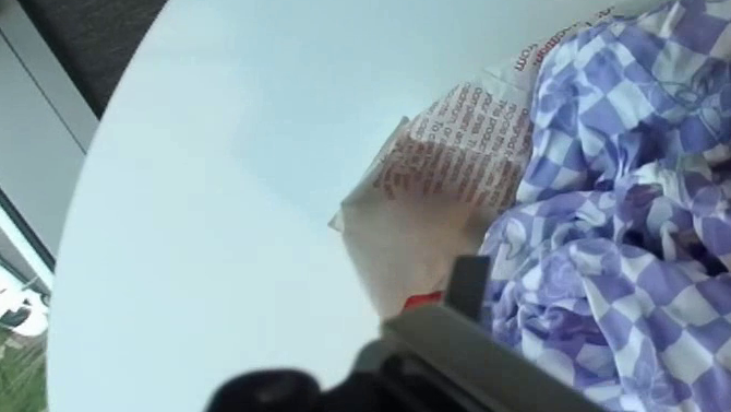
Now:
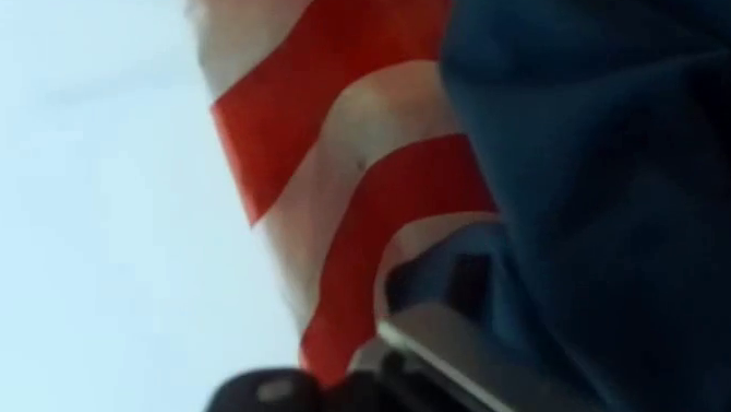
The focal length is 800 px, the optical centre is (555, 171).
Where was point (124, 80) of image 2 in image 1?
hidden
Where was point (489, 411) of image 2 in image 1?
on the gripper
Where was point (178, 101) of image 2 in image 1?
hidden
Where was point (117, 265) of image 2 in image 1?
out of view
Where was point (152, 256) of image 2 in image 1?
out of view
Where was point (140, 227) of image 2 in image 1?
out of view
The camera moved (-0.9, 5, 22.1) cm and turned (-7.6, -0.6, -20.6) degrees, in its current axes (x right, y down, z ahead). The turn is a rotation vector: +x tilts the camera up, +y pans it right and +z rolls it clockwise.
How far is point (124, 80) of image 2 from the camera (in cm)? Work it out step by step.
Match in image 1: hidden, so can't triangulate
Depth ≈ 25.8 cm
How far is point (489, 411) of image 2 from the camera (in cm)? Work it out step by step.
Match in image 1: it moves with the camera, so can't triangulate
Depth ≈ 9.6 cm
